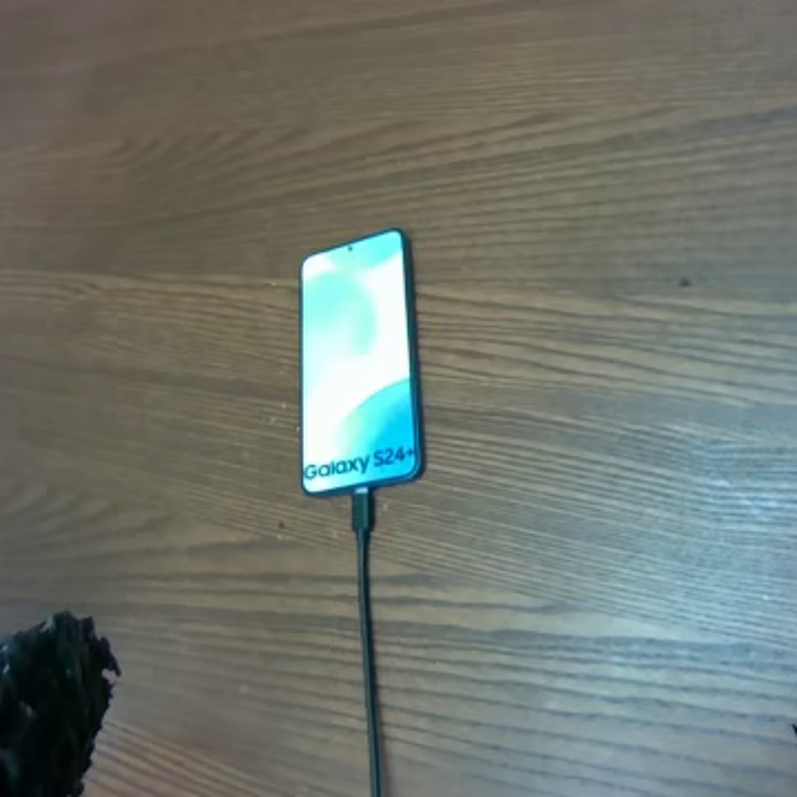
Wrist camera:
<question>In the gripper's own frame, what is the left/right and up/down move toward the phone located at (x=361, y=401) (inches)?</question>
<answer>2.4 in left and 4.1 in down.</answer>
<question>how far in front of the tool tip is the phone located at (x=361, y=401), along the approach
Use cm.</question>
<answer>30.3 cm.</answer>
